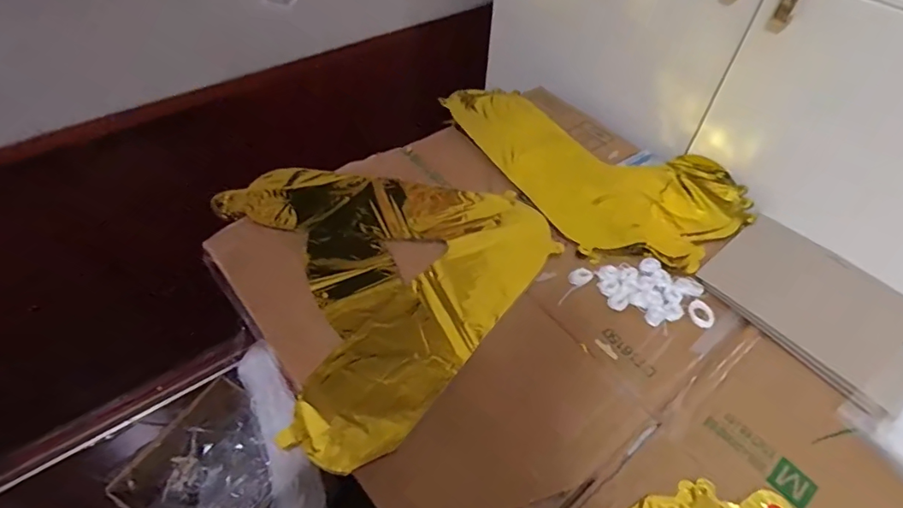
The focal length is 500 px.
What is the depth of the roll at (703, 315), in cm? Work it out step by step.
Opposite edges: (689, 303), (712, 326)
Physical span ≈ 3.4 cm
Span in the image = √((712 - 689)² + (326 - 303)²) = 33 px
Distance from the camera = focal length · physical span / span in the image = 500 · 3.4 / 33 = 51.5 cm
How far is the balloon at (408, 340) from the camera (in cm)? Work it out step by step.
Opposite edges: (217, 214), (544, 216)
Physical span ≈ 37.9 cm
Span in the image = √((544 - 217)² + (216 - 214)²) = 327 px
Distance from the camera = focal length · physical span / span in the image = 500 · 37.9 / 327 = 58.0 cm
